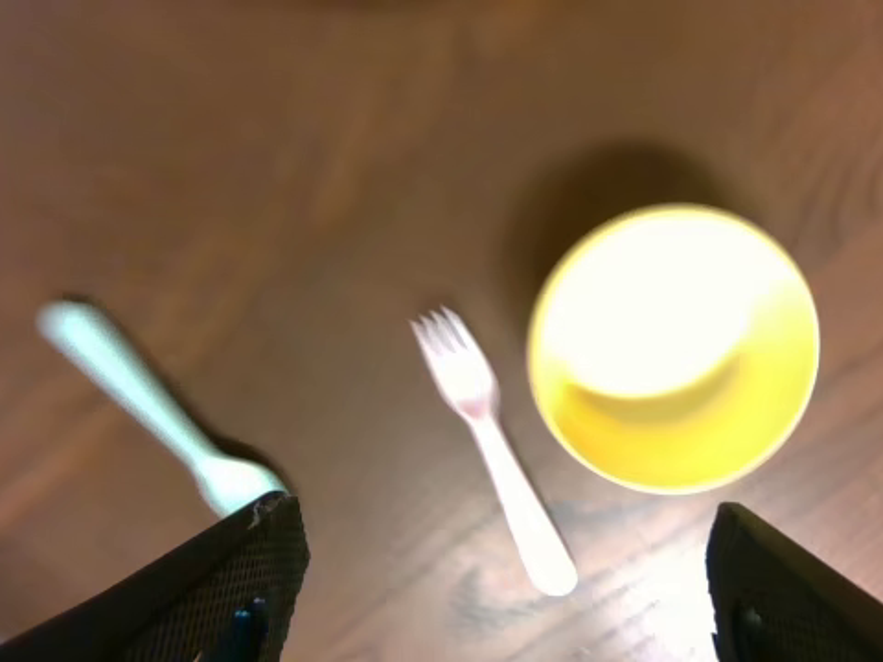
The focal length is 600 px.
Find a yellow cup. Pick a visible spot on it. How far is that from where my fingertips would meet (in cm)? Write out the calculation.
Where the fingertips would meet: pixel (497, 547), depth ≈ 9.5 cm
Yellow cup: pixel (674, 331), depth ≈ 28.3 cm
Ahead = object depth - fingertip depth = 28.3 - 9.5 = 18.8 cm
Right of the fingertips ≈ 8.3 cm
Down from the fingertips ≈ -3.3 cm
Straight-line distance = √(ahead² + right² + down²) = √(18.8² + 8.3² + (-3.3)²) = 20.8 cm
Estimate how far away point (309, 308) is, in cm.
29.0
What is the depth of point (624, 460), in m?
0.269
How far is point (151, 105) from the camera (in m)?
0.274
